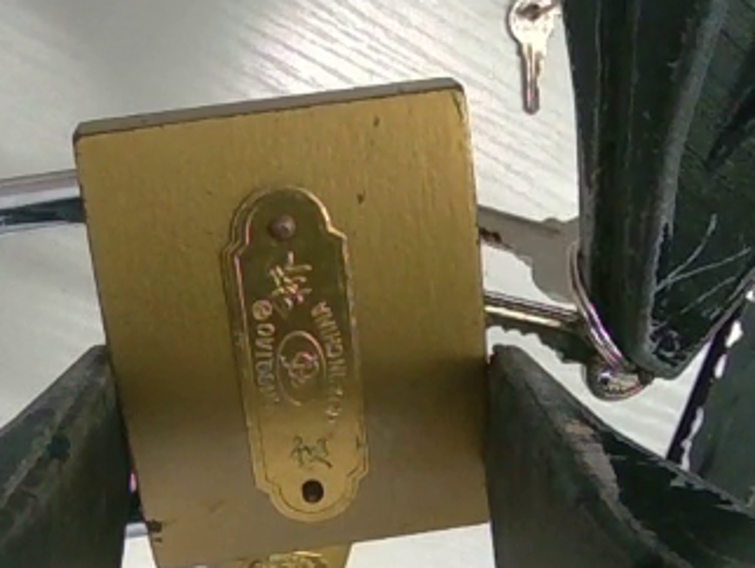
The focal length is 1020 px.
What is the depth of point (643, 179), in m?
0.14
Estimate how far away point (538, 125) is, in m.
0.31
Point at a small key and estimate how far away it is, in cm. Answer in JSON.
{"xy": [533, 10], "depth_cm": 30.2}
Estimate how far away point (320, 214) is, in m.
0.13
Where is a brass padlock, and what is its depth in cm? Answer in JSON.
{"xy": [284, 249], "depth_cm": 13.0}
